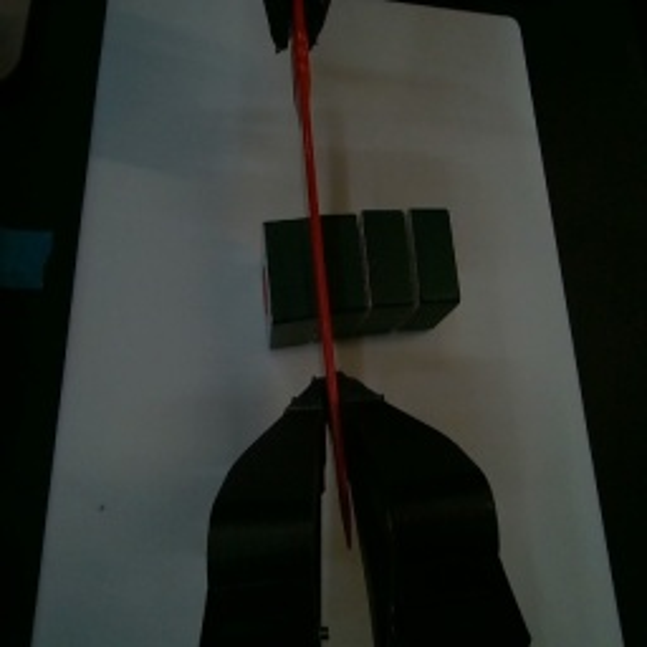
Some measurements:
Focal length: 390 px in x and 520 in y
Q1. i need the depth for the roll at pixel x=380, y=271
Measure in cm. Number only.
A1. 16.9

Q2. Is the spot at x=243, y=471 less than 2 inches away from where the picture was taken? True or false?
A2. False.

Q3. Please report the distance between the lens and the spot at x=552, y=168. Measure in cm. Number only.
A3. 23.9

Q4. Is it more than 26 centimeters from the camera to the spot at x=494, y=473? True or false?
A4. False.

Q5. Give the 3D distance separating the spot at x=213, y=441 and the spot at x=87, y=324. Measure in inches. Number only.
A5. 2.9

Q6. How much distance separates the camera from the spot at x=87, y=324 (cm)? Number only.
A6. 18.4

